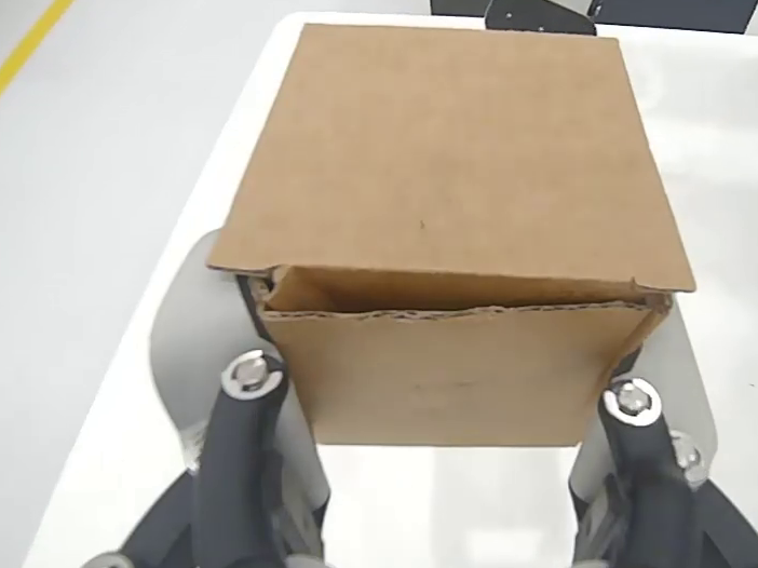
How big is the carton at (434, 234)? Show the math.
Real size ≈ 8.2 cm
Edge pixels: (221, 233), (681, 237)
Size in pixels = √((681 - 221)² + (237 - 233)²) = 460 px
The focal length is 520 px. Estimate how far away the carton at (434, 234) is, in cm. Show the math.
Depth = focal length × real size / size in pixels = 520 × 8.2 / 460 = 9.3 cm
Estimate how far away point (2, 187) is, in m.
1.48
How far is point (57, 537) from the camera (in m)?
0.40
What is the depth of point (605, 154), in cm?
10.4
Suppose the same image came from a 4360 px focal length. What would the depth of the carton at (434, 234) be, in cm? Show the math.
Depth = focal length × real size / size in pixels = 4360 × 8.2 / 460 = 77.7 cm
